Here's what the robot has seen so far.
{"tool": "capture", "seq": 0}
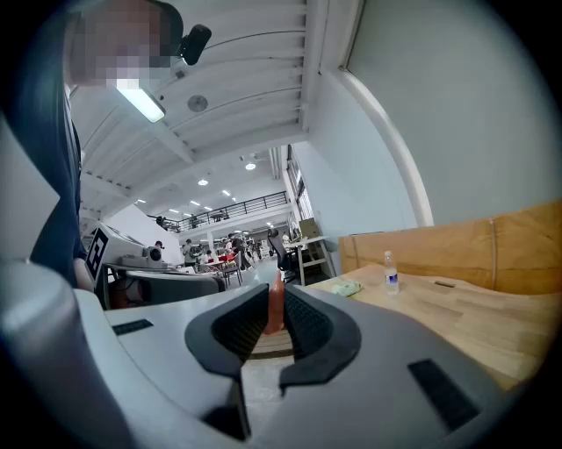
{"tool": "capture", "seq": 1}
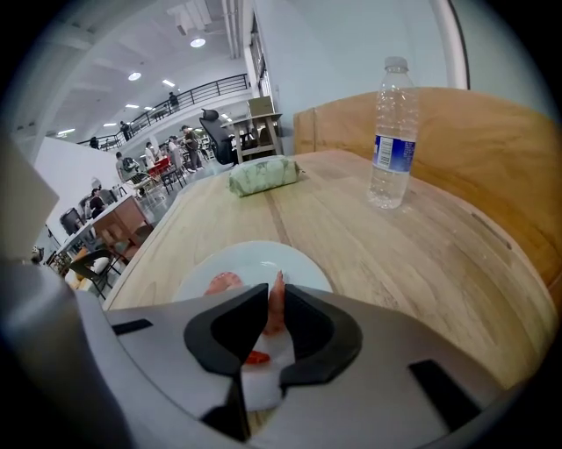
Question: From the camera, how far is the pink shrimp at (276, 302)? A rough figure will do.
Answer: 0.1 m

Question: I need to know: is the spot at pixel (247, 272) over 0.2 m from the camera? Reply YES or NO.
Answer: NO

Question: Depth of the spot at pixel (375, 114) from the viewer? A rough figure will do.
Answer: 0.4 m

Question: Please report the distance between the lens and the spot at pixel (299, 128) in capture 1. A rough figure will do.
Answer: 1.1 m

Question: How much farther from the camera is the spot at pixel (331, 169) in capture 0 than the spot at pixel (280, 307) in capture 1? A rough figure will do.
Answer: 1.6 m

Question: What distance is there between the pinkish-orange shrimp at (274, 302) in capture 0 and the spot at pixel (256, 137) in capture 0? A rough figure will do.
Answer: 2.5 m

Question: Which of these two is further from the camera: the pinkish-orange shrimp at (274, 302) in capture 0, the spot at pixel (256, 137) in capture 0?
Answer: The spot at pixel (256, 137) in capture 0

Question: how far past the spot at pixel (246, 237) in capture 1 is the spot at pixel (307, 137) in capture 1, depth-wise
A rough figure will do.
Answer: 0.8 m

